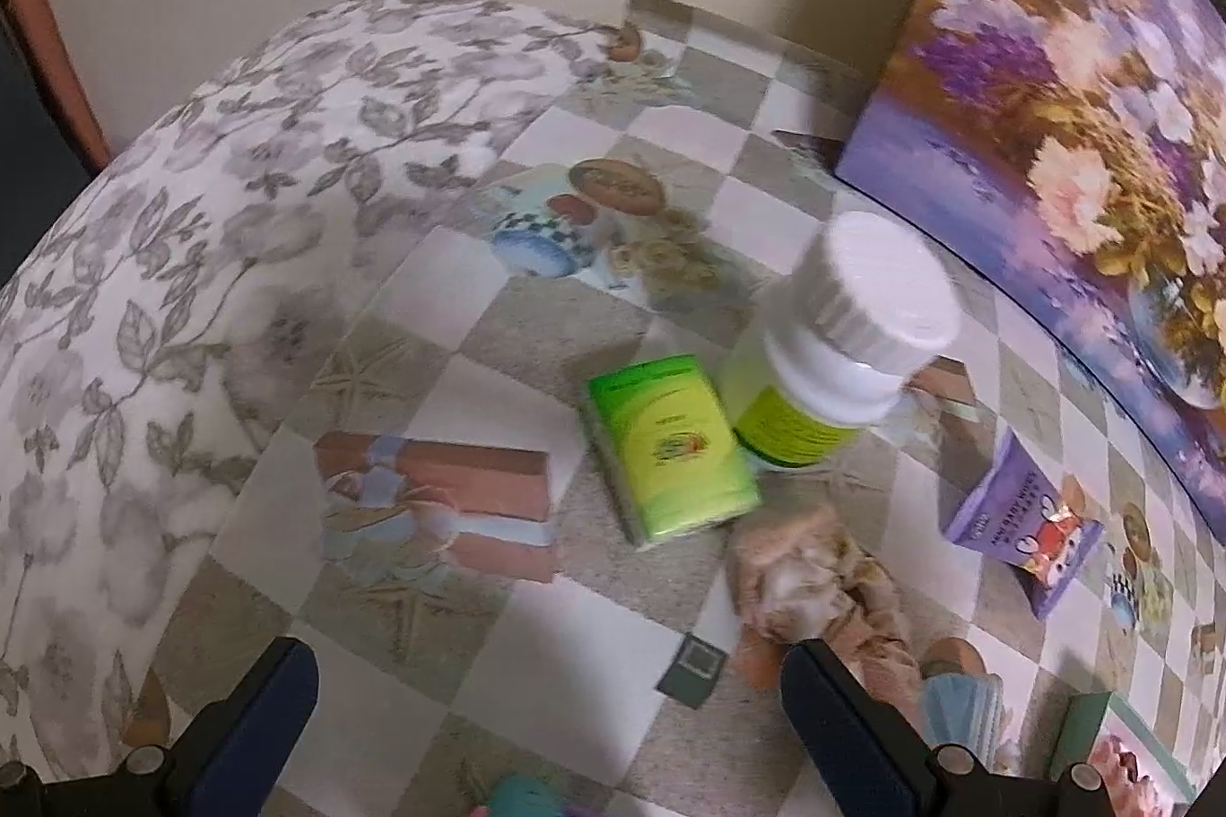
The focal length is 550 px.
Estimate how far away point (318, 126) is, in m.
0.272
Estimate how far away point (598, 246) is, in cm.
24.4
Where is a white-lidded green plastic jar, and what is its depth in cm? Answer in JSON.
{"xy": [829, 348], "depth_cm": 13.9}
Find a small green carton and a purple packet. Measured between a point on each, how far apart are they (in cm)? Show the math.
Small green carton: pixel (680, 473), depth ≈ 18.5 cm
Purple packet: pixel (1013, 518), depth ≈ 18.5 cm
Difference across the image ≈ 17.0 cm
Depth difference = 18.5 - 18.5 = 0.0 cm
Total distance = √(difference across the image² + depth difference²) = √(17.0² + 0.0²) = 17.0 cm
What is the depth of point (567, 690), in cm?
18.3
